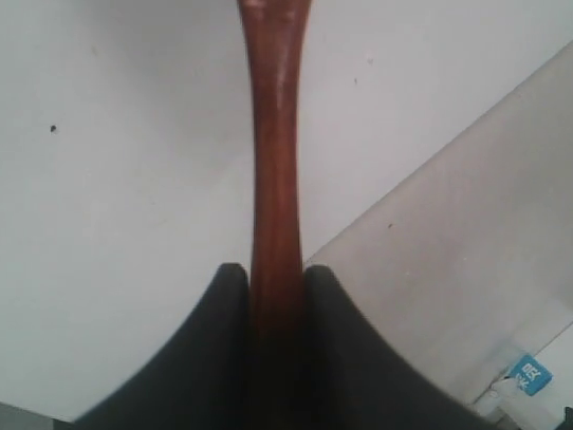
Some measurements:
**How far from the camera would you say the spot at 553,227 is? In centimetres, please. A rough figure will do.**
roughly 72 centimetres

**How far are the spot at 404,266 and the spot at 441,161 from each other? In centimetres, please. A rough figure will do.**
roughly 12 centimetres

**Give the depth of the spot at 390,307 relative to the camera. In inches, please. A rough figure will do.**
roughly 22 inches

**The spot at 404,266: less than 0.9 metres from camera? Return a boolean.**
true

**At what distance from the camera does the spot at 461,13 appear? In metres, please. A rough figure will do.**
roughly 0.34 metres

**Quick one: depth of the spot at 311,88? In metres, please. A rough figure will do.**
roughly 0.30 metres

